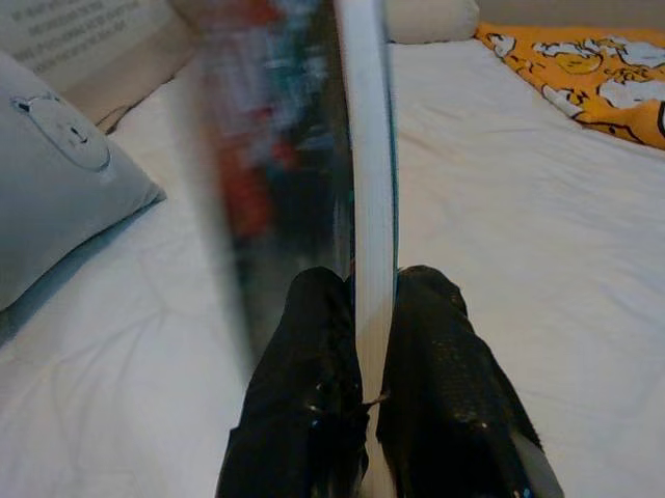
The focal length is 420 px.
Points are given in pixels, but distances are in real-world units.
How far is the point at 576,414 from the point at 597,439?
18 millimetres

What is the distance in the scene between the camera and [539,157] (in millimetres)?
565

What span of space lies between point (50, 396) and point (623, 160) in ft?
2.202

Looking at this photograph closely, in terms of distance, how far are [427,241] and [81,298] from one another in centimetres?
32.0

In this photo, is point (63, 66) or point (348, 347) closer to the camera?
point (348, 347)

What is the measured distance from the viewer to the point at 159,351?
31.1 cm

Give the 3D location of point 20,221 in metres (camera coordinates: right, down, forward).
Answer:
(-0.242, -0.019, 0.324)

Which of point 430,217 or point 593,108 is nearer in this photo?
point 430,217

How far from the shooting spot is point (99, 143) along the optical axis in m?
0.405

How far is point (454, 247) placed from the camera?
16.33 inches

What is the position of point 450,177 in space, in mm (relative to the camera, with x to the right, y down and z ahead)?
(146, -85, 523)

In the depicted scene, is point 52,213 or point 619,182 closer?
point 52,213

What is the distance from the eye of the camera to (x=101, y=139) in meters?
0.414

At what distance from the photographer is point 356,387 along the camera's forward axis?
0.230 feet

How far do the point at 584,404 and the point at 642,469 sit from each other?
4.4 centimetres

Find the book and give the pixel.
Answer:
(343, 144)

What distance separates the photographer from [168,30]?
0.898m

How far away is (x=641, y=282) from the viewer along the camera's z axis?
0.376 metres
